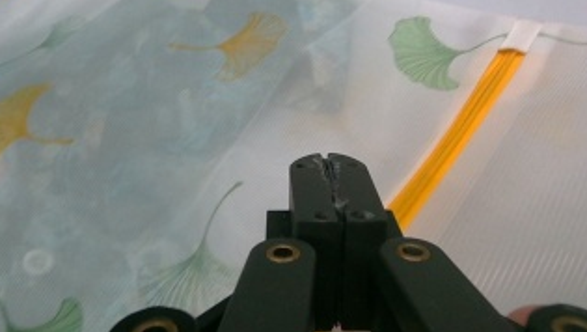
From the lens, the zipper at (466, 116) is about one hundred seventy-eight millimetres away.
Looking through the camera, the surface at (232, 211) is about one hundred seventy-one millimetres away.
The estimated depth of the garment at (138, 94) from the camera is two hundred eight millimetres.
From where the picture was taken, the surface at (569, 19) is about one hundred ninety-four millimetres away.
